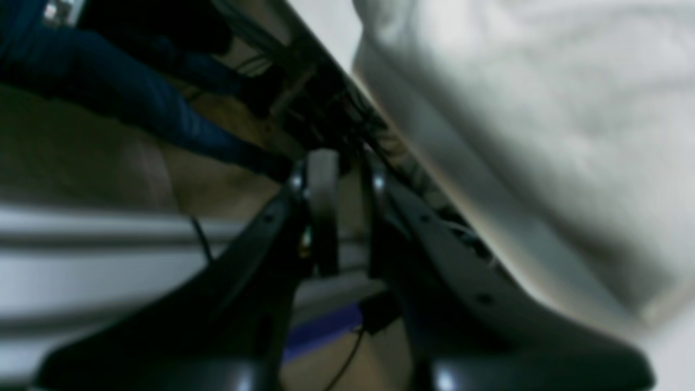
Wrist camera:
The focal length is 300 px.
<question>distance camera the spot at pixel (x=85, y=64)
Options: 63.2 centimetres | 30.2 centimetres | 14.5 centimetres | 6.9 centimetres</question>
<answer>63.2 centimetres</answer>
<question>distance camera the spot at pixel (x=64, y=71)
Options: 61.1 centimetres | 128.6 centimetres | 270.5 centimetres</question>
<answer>61.1 centimetres</answer>
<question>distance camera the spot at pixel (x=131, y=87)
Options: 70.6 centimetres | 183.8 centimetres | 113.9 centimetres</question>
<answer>70.6 centimetres</answer>
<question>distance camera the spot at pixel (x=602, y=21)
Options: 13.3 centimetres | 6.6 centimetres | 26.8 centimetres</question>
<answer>13.3 centimetres</answer>
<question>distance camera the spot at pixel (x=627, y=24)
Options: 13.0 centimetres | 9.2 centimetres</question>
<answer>13.0 centimetres</answer>
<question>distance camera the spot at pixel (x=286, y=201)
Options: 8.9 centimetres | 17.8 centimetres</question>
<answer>8.9 centimetres</answer>
